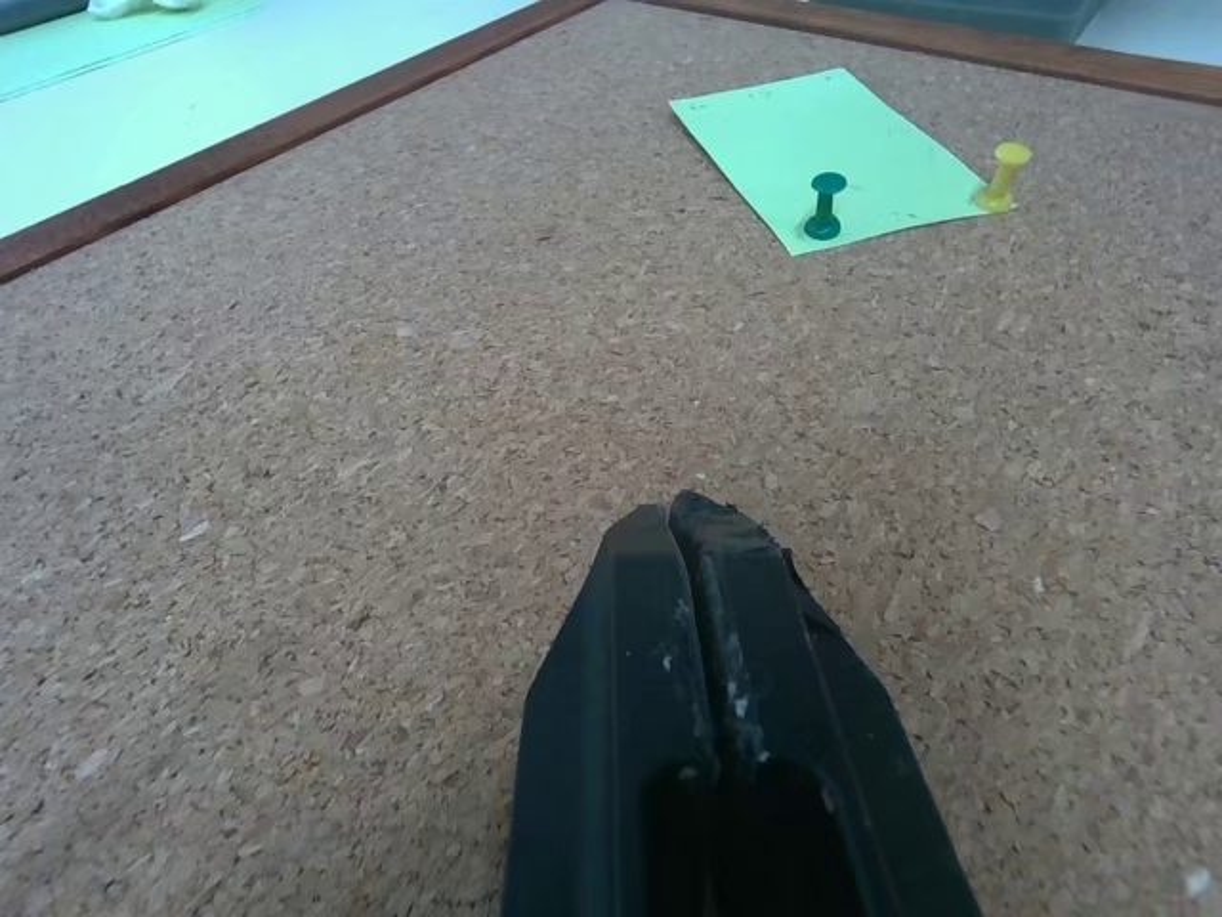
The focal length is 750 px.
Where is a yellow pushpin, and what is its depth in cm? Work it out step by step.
Location: (1007, 172)
Endpoints: (991, 212), (1018, 142)
Apparent span = sqrt((1018 - 991)^2 + (212 - 142)^2) = 75 px
Actual span: about 1.5 cm
Distance = focal length * actual span / apparent span = 750 * 1.5 / 75 = 15.0 cm
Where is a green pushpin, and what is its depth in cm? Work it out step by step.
Location: (825, 209)
Endpoints: (820, 240), (828, 173)
Apparent span = sqrt((828 - 820)^2 + (240 - 173)^2) = 67 px
Actual span: about 1.3 cm
Distance = focal length * actual span / apparent span = 750 * 1.3 / 67 = 14.6 cm
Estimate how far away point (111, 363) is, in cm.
15.1
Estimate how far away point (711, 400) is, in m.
0.13
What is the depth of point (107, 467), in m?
0.13
